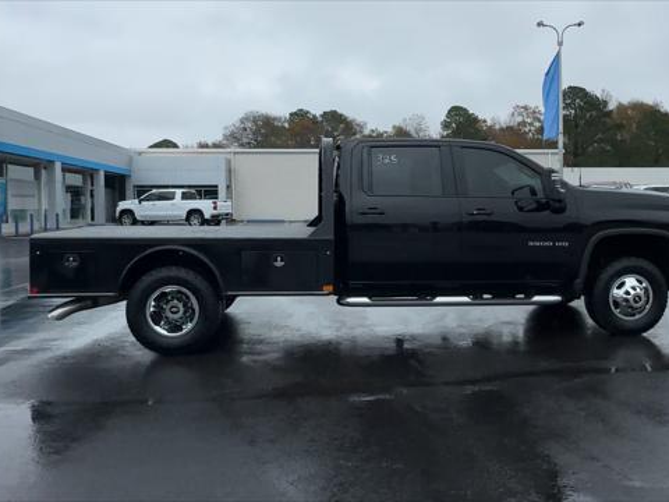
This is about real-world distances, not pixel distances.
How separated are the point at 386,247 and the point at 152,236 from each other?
2328 millimetres

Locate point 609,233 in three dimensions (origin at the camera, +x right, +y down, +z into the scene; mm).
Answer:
(2858, -181, 7308)

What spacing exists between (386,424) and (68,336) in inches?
185

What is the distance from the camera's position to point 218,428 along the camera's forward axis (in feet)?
16.5

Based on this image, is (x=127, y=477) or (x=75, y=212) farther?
(x=75, y=212)

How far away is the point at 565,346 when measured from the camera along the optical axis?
23.9ft

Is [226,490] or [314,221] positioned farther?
[314,221]

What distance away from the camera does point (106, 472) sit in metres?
4.31

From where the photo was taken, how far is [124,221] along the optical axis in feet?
122

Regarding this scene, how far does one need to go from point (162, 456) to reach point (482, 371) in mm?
3062

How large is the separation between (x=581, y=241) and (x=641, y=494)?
12.7ft

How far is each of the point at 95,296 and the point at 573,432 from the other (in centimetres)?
461

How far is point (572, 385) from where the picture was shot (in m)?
5.91

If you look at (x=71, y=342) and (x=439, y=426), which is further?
(x=71, y=342)

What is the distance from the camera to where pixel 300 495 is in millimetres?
3922

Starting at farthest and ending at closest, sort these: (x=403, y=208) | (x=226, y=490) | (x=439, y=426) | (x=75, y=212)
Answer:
(x=75, y=212)
(x=403, y=208)
(x=439, y=426)
(x=226, y=490)

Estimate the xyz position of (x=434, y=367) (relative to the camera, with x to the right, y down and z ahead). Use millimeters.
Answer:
(920, 1073, 6555)

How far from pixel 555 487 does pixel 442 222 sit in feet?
12.0

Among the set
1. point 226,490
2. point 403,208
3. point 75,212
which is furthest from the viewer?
point 75,212

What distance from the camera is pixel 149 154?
155 feet

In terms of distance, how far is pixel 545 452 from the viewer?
445cm

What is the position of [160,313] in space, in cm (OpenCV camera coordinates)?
(-172, 62, 717)

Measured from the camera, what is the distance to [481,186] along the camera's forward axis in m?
7.38
